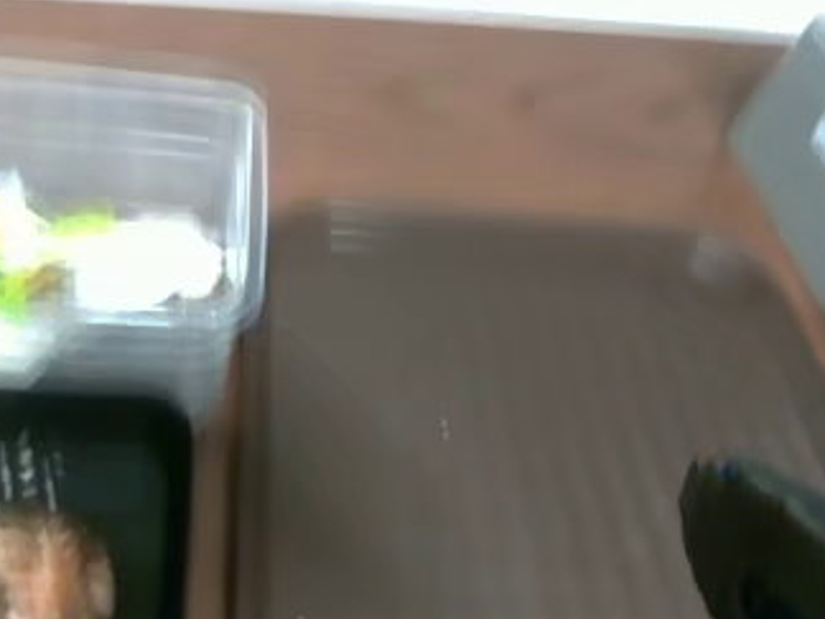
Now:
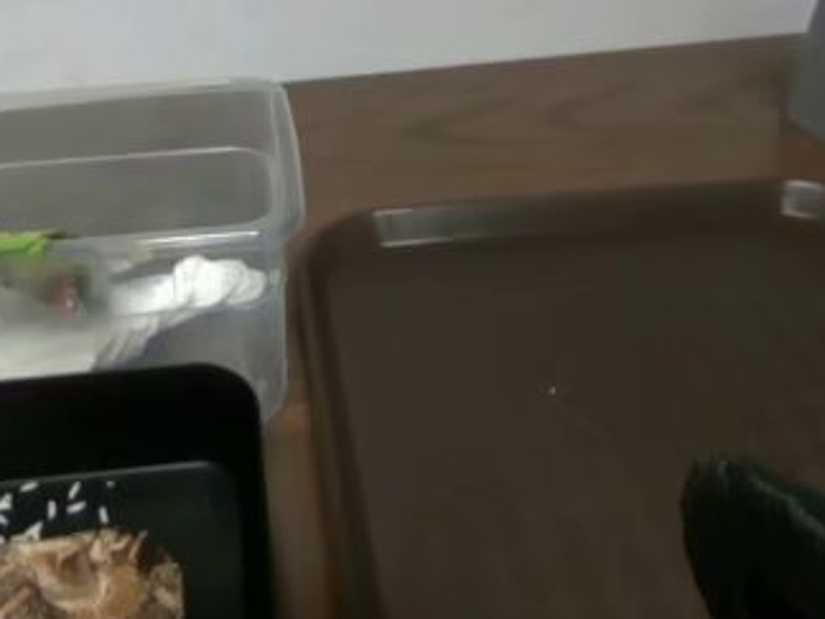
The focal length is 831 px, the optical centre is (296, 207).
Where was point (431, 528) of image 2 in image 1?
[318, 543]
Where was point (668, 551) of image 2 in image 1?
[498, 593]
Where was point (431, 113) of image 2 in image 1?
[404, 73]
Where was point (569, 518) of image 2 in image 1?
[429, 551]
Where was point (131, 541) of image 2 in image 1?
[73, 535]
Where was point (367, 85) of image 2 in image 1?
[349, 21]
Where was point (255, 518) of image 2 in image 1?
[177, 516]
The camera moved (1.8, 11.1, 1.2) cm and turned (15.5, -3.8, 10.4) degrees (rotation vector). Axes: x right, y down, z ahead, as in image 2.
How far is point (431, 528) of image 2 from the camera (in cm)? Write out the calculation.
Match in image 1: (318, 543)
Lens distortion: small
With the camera's turn undone = (318, 543) rotated by (-15.5, 3.8, -10.4) degrees = (476, 830)
Parallax in y = 830 − 528 = 302 px
Pixels from centre = 830 − 207 = 623 px
Depth = (focal length × move down − pixels from centre × move ahead) / parallax = (831 × 11.1 − 623 × 1.2) / 302 = (9224.1 − 747.6) / 302 = 8476.5 / 302 = 28.1 cm
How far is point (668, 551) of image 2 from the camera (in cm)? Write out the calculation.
Match in image 1: (498, 593)
Lens distortion: small
With the camera's turn undone = (498, 593) rotated by (-15.5, 3.8, -10.4) degrees = (705, 866)
Parallax in y = 866 − 551 = 315 px
Pixels from centre = 866 − 207 = 659 px
Depth = (focal length × move down − pixels from centre × move ahead) / parallax = (831 × 11.1 − 659 × 1.2) / 315 = (9224.1 − 790.8) / 315 = 8433.3 / 315 = 26.8 cm
